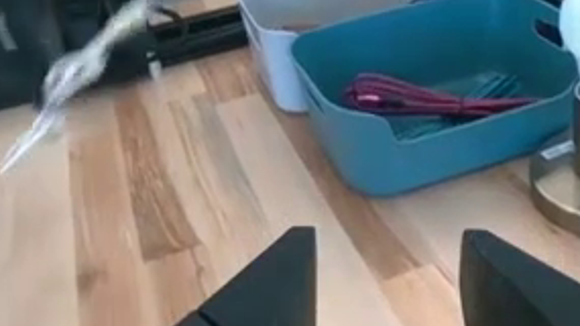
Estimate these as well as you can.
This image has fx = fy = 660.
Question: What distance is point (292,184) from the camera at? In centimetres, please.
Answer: 49.0 cm

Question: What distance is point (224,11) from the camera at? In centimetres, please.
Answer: 74.7 cm

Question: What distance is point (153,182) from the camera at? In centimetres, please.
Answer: 51.9 cm

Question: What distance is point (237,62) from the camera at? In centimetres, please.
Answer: 67.3 cm

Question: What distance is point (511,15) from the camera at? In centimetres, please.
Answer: 52.9 cm

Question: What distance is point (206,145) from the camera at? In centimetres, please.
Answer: 55.3 cm

